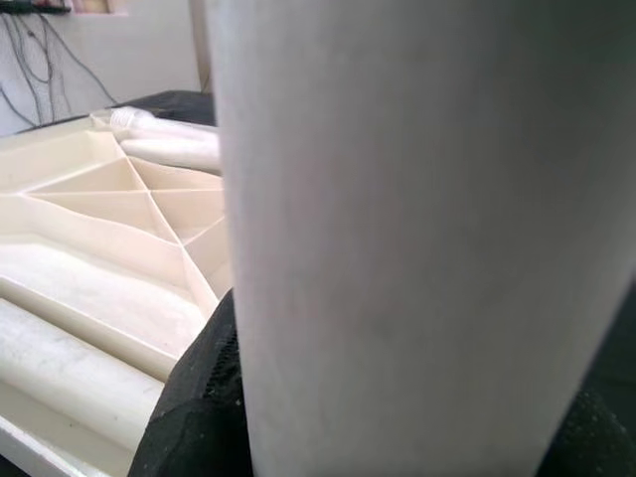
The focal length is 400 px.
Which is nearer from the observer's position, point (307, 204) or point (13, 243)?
point (307, 204)

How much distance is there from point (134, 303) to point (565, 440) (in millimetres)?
177

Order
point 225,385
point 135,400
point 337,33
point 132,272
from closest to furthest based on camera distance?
point 337,33
point 225,385
point 135,400
point 132,272

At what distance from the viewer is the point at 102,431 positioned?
0.434 feet

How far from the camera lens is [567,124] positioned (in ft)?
0.136

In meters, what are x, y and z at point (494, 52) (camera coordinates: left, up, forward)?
(-0.016, 0.018, 0.038)

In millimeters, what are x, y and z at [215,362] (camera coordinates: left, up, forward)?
(17, -20, 63)

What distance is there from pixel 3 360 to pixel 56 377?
0.024 m

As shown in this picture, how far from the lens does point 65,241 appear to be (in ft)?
0.779

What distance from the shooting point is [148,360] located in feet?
0.506

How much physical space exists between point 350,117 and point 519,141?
0.017 metres

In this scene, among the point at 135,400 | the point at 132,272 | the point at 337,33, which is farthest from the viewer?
the point at 132,272

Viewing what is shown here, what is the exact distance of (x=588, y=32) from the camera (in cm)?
3.8

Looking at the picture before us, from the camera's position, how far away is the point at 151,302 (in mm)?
190

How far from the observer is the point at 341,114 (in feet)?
0.136

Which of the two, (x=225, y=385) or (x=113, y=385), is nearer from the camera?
(x=225, y=385)

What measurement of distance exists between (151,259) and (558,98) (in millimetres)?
214

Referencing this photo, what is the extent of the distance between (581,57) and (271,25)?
30mm

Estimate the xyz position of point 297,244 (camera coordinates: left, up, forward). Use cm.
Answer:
(0.3, -0.1, 4.9)

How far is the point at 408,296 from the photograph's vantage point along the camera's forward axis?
49mm

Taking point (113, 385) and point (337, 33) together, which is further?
point (113, 385)

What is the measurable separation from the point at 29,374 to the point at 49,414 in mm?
16

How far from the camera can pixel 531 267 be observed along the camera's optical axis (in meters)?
0.049
